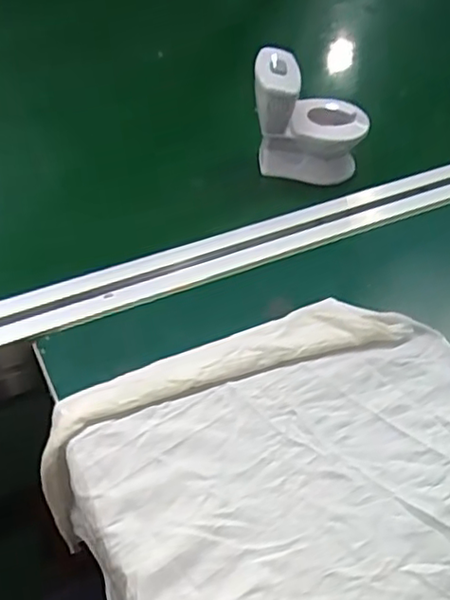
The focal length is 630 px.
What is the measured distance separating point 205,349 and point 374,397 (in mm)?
118

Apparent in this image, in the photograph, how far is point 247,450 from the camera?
0.39 m

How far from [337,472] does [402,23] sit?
5.270 ft

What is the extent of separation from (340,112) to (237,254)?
0.557 ft

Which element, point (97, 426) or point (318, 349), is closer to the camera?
point (97, 426)

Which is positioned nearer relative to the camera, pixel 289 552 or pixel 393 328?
pixel 289 552

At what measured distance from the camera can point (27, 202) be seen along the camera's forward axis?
1067mm

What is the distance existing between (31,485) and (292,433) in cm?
81.9

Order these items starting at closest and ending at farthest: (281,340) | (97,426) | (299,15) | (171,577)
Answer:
(171,577) → (97,426) → (281,340) → (299,15)

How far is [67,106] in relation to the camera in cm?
89.9

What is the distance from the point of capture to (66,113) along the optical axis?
91.2cm

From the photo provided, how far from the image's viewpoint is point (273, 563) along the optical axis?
342 millimetres

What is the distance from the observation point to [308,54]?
5.329ft

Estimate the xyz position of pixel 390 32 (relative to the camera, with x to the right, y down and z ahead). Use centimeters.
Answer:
(45.8, -73.7, 173.5)

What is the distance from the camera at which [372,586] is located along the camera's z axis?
0.34 metres

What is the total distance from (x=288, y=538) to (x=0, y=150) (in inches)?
31.93

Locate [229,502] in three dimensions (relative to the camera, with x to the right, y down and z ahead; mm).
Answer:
(3, 118, 363)

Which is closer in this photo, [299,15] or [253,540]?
[253,540]

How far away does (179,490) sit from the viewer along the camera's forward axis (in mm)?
366

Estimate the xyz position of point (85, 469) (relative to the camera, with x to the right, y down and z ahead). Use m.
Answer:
(-0.082, 0.100, 0.370)

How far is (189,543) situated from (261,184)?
13.47 inches

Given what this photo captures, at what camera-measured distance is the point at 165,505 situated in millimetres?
360

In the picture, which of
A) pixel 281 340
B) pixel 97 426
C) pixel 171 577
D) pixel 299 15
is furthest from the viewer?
pixel 299 15
